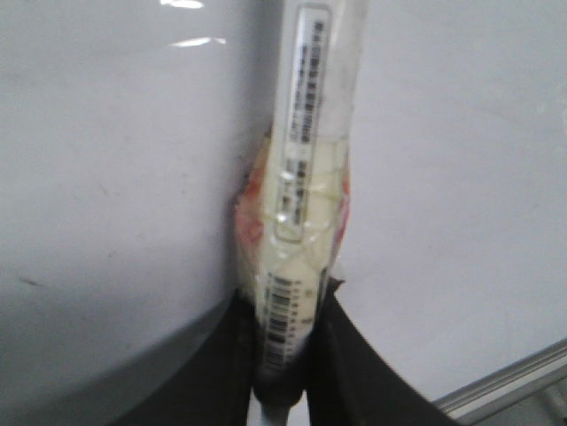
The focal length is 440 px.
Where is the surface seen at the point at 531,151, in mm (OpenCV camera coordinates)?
(78, -14, 139)

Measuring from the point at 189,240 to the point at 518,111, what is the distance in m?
0.10

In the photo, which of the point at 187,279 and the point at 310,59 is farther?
the point at 187,279

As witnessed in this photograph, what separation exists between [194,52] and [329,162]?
36mm

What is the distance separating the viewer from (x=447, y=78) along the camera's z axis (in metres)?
0.12

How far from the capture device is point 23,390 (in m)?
0.11

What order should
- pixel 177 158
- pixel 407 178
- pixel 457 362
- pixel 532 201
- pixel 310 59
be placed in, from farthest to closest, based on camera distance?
pixel 457 362, pixel 532 201, pixel 407 178, pixel 177 158, pixel 310 59

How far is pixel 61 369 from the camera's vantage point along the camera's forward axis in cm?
10.7

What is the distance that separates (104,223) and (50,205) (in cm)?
1.1

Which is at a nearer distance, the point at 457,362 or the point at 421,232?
the point at 421,232

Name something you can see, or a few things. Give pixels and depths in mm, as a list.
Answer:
- marker (301,204): 83 mm

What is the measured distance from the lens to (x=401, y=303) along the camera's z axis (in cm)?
14.5

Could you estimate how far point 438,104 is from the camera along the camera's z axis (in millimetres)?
119

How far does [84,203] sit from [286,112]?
0.160 feet

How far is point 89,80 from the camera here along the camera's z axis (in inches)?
3.43

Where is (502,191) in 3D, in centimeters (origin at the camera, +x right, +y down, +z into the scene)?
(7.0, -0.1, 14.1)

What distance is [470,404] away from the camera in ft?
0.60

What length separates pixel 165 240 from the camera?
0.330 ft
